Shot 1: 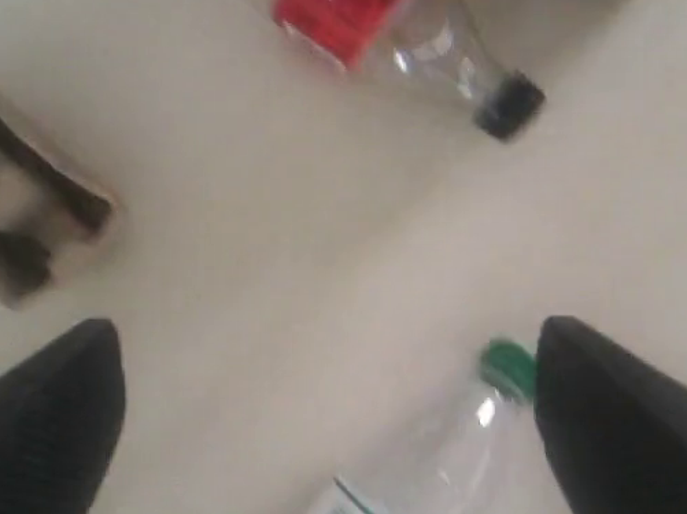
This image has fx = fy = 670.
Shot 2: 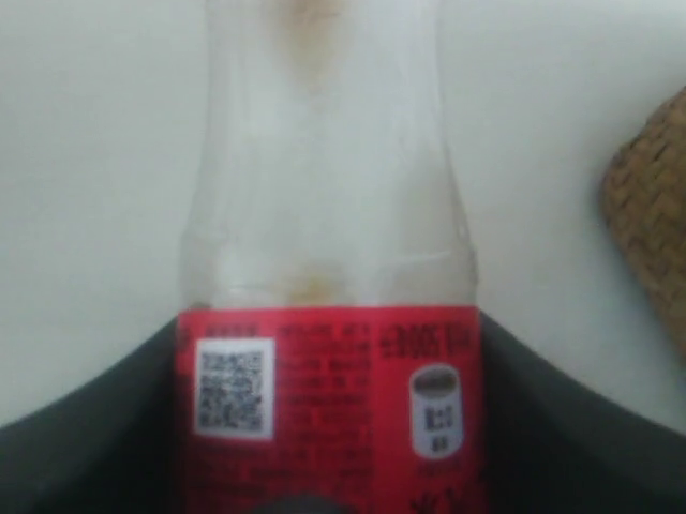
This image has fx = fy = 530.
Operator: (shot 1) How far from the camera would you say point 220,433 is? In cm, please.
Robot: 33.3
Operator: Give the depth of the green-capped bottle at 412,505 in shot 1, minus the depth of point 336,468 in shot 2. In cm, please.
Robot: 25.6
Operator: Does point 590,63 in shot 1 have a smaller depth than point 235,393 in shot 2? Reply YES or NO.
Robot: NO
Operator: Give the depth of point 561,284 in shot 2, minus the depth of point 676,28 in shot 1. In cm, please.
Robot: -19.8
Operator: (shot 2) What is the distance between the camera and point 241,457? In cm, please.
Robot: 8.5
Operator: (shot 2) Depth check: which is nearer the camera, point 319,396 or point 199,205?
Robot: point 319,396
